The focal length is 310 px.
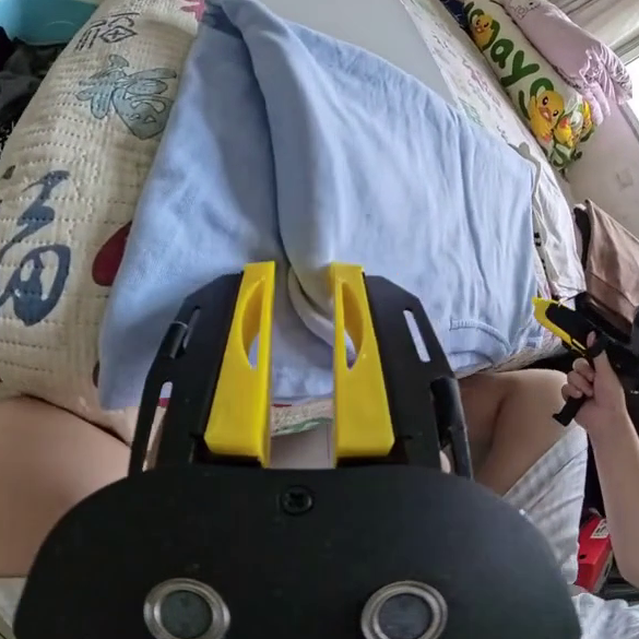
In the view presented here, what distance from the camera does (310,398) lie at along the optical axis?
0.688ft

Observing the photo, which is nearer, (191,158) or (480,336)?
(191,158)

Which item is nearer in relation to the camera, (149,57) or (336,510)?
(336,510)

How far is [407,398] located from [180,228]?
5.53 inches

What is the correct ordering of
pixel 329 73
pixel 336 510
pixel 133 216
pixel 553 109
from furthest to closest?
pixel 553 109, pixel 329 73, pixel 133 216, pixel 336 510

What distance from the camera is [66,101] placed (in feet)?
0.449

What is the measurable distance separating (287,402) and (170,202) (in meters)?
0.146

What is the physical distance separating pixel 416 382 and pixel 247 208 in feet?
0.501

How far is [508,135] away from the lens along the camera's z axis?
0.706m

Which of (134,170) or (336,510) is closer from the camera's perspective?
(336,510)

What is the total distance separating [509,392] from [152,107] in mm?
672

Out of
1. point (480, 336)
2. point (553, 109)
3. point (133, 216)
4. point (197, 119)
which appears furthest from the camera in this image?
point (553, 109)

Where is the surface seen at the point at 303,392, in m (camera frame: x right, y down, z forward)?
(-0.011, 0.049, 0.204)

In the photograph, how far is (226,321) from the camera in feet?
0.308

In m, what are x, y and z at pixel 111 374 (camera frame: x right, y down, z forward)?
(-0.099, 0.030, 0.128)

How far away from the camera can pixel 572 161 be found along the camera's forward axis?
125.9cm

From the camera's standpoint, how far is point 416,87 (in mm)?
291

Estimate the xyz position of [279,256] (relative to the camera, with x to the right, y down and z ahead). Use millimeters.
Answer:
(-25, -39, 188)

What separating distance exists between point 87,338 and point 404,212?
0.831 ft

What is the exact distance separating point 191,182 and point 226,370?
0.432 feet

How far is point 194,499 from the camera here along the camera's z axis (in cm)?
5.1

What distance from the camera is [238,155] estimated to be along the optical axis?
0.613ft

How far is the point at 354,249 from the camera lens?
20.9 centimetres
